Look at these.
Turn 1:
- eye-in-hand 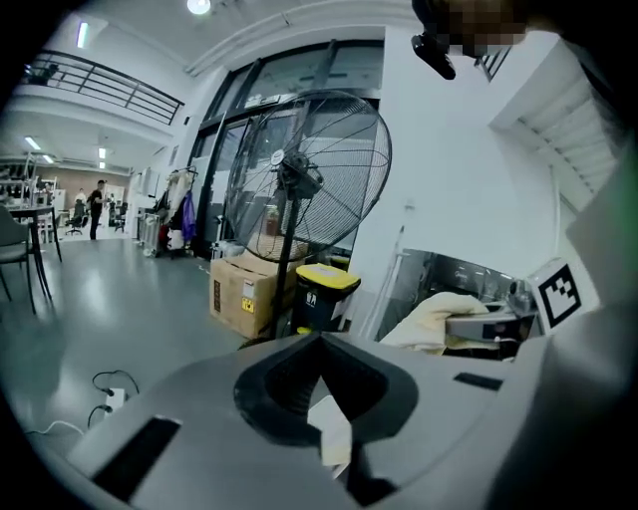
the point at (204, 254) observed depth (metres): 2.295
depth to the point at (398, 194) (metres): 1.082
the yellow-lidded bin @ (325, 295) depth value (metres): 0.967
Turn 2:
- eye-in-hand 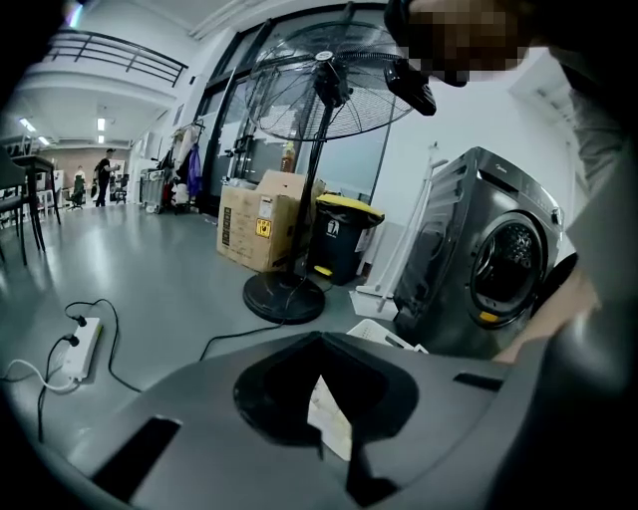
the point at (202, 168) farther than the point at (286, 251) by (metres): 0.911
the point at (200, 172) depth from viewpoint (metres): 1.920
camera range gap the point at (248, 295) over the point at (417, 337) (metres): 0.159
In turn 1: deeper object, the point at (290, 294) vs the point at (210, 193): point at (210, 193)
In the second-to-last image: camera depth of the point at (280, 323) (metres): 1.232
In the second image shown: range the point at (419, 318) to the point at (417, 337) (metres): 0.075
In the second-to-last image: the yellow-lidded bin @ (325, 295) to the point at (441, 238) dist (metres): 1.018
